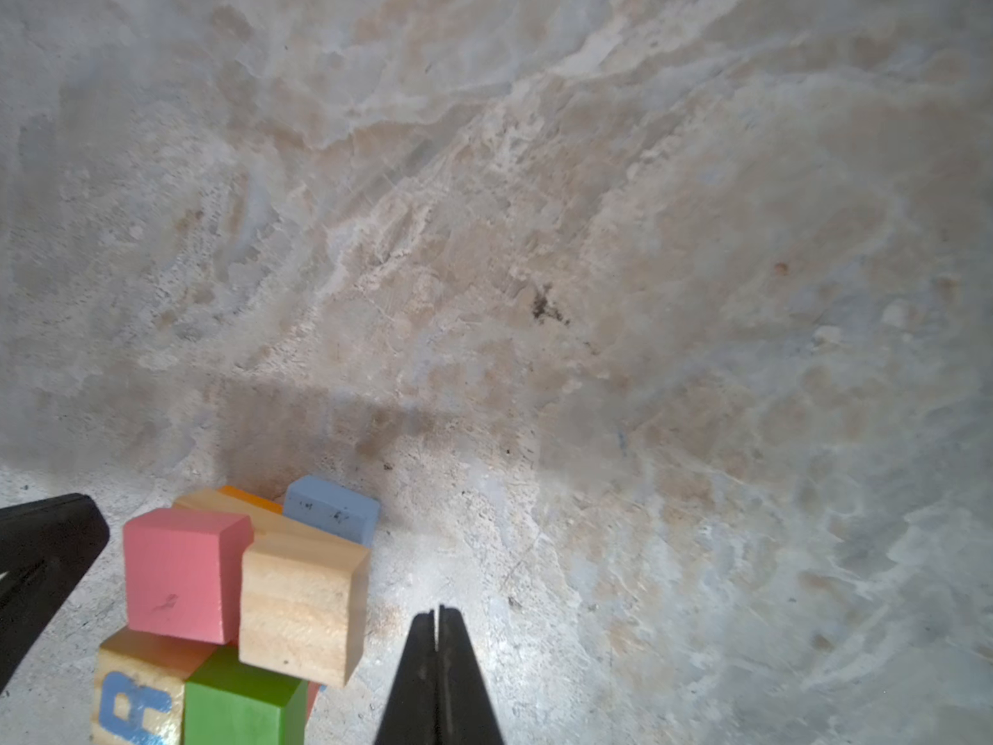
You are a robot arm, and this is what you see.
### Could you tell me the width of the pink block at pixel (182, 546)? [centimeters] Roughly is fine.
3 cm

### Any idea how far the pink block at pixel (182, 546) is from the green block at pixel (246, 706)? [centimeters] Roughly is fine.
4 cm

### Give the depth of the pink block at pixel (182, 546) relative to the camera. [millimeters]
116 mm

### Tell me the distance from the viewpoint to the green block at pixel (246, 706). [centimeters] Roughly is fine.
12 cm

